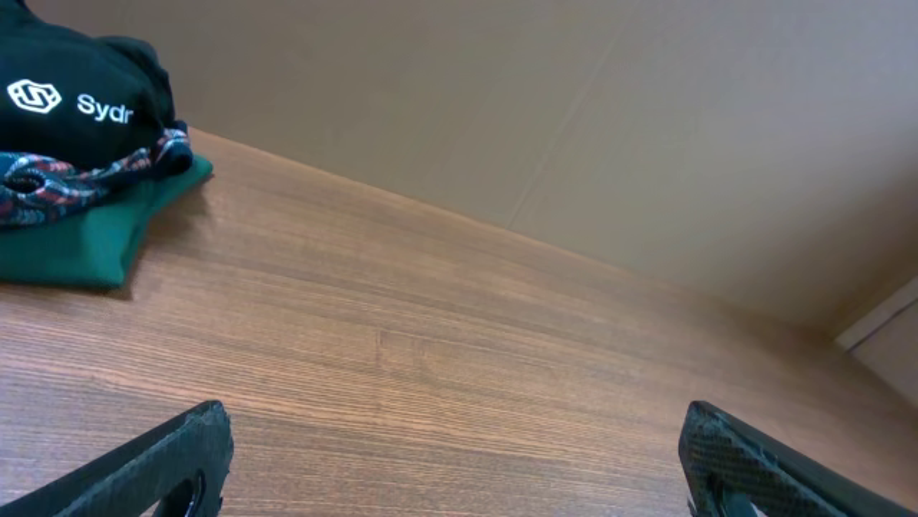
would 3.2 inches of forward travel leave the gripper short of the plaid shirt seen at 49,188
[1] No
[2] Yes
[2] Yes
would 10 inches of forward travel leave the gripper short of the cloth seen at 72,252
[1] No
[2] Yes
[1] No
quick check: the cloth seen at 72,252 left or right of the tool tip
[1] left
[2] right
[1] left
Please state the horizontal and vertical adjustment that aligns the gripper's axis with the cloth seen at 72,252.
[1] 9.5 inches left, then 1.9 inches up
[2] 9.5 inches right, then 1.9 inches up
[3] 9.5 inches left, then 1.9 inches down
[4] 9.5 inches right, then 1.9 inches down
[3] 9.5 inches left, then 1.9 inches down
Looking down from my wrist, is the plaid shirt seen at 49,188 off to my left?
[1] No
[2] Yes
[2] Yes
